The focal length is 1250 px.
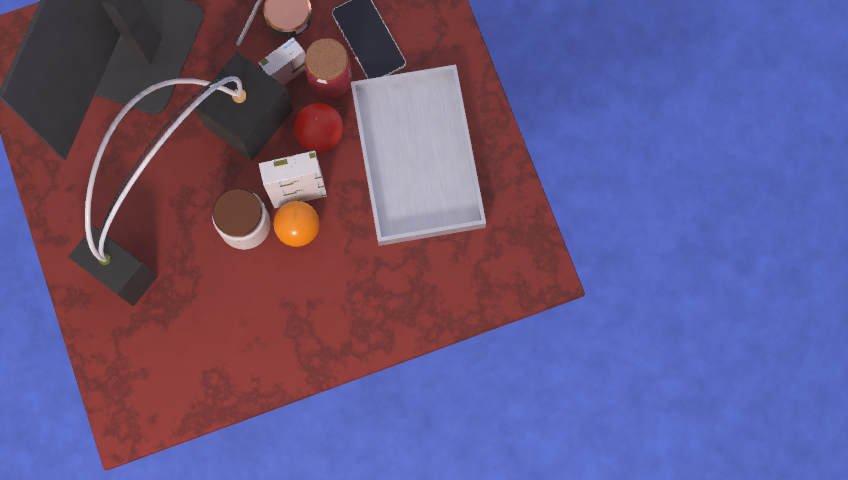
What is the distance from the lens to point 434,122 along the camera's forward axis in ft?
7.25

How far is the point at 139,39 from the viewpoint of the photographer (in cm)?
212.2

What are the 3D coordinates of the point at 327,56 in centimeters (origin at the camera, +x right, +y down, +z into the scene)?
(-16.4, -31.2, 212.5)

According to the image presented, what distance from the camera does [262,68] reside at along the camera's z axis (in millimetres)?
2145

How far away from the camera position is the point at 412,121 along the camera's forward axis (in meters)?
2.21

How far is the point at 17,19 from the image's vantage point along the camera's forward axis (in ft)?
7.38

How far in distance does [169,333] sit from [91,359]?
138 millimetres

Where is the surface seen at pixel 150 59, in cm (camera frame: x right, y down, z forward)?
(-48.4, -31.9, 221.1)

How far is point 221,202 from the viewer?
6.822ft

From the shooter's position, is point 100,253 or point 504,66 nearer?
point 100,253

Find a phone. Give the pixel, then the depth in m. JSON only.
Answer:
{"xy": [368, 38], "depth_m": 2.236}

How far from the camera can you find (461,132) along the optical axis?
2205 mm

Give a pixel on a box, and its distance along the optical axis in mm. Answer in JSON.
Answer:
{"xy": [284, 62], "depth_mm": 2147}

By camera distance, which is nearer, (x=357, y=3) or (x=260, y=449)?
(x=357, y=3)

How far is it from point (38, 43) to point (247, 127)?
397mm

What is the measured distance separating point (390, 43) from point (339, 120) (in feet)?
0.61

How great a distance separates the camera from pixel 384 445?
2767 millimetres

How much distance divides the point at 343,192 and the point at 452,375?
0.76m

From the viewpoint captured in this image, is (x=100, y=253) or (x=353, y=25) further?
(x=353, y=25)
